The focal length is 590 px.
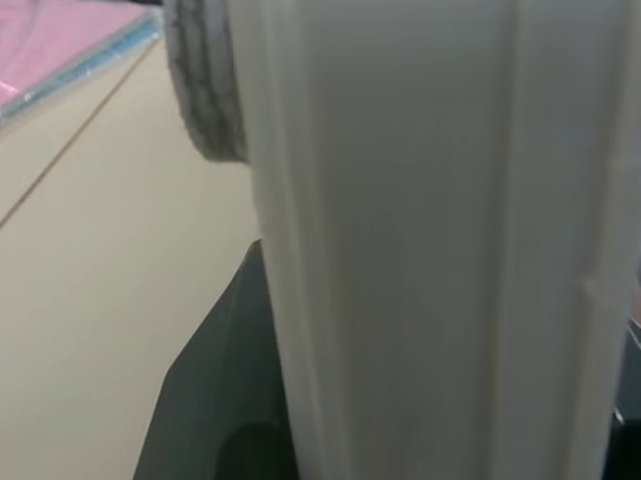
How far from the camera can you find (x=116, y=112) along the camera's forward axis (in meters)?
0.475

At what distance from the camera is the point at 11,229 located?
0.362m

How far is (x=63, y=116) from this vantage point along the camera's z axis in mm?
463

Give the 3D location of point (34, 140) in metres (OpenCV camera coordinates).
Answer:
(-0.214, -0.075, 0.436)

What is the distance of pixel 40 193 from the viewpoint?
0.390 meters

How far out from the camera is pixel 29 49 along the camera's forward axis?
20.13 inches

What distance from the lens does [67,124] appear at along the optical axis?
45.6 cm

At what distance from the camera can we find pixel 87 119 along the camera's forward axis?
462 mm

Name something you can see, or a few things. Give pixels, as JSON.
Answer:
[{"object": "white box", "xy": [448, 216]}]

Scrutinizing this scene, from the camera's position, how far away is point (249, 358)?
2.56 inches
